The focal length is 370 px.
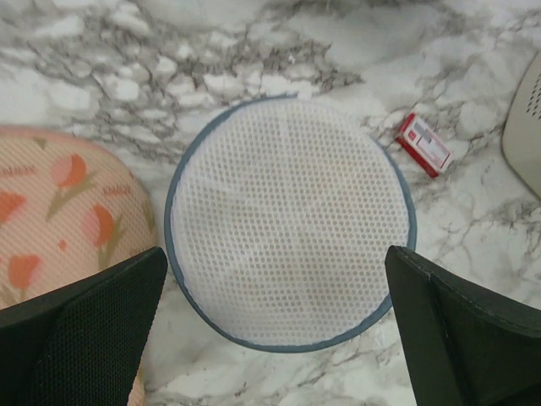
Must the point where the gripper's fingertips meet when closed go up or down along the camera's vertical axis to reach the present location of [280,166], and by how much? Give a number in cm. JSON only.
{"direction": "up", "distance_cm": 4.4}

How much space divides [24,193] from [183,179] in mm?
120

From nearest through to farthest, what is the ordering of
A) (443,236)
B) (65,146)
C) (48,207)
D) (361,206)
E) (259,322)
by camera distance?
1. (259,322)
2. (361,206)
3. (48,207)
4. (65,146)
5. (443,236)

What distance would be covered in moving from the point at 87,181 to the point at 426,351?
0.849ft

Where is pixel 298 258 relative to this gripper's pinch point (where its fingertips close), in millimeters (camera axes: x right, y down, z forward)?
(16, 15, 83)

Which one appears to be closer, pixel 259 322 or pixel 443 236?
pixel 259 322

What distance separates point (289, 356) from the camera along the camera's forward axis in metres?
0.35

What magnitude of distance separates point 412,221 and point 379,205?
0.080ft

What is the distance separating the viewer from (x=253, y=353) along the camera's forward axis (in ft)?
1.10

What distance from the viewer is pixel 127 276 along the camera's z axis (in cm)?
11.5

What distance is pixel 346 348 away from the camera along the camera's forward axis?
365mm

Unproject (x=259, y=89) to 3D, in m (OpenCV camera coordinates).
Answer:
(-0.011, -0.116, 0.378)

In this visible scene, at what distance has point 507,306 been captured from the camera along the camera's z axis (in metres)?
0.08

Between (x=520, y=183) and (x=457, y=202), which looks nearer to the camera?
(x=457, y=202)

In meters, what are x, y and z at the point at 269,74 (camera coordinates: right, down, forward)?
(-0.001, -0.134, 0.385)

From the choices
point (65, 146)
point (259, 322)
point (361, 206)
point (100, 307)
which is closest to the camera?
point (100, 307)

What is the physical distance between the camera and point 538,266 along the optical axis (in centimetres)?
46.3

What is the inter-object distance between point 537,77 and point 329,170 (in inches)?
16.38

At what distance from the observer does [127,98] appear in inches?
13.33

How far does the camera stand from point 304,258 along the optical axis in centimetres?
23.2

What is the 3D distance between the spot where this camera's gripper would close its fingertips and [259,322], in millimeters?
85

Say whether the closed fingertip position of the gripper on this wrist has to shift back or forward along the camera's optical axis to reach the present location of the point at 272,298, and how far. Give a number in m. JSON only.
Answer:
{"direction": "forward", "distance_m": 0.075}

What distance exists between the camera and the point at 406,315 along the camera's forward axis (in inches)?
4.80

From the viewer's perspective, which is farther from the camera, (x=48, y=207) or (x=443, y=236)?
(x=443, y=236)

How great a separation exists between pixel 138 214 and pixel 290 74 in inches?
8.48

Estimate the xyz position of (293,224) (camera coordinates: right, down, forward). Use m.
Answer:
(0.015, 0.014, 0.235)

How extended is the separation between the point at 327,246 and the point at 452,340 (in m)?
0.15
